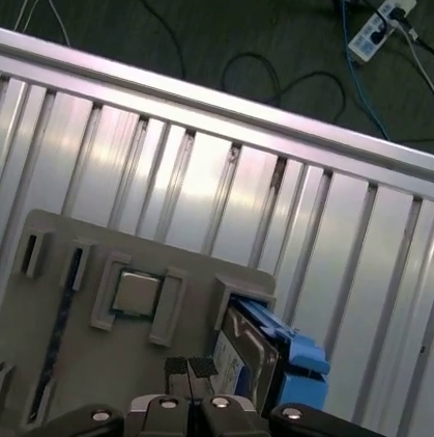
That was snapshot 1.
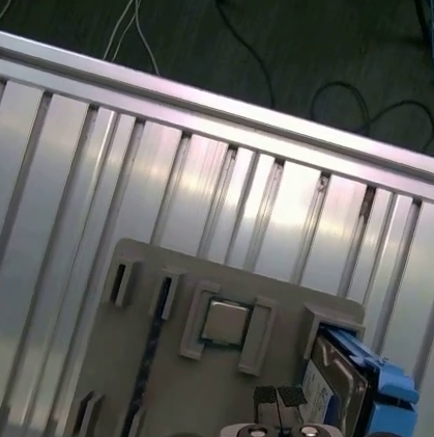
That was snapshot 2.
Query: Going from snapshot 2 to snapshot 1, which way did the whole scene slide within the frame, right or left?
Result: left
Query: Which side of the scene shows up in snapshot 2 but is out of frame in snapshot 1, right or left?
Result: left
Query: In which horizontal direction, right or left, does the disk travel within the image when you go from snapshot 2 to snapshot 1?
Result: left
